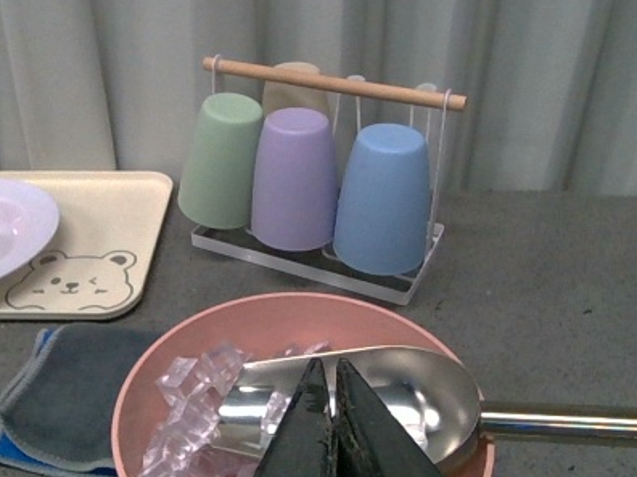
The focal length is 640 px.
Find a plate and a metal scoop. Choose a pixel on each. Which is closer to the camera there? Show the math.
Plate: pixel (7, 219), depth: about 69.9 cm
Metal scoop: pixel (425, 387), depth: about 34.7 cm
Comparison: 34.7 < 69.9
Answer: metal scoop
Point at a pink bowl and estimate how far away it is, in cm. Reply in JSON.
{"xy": [267, 323], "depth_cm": 42.7}
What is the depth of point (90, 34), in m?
0.689
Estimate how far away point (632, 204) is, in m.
0.730
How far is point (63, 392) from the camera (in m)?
0.473
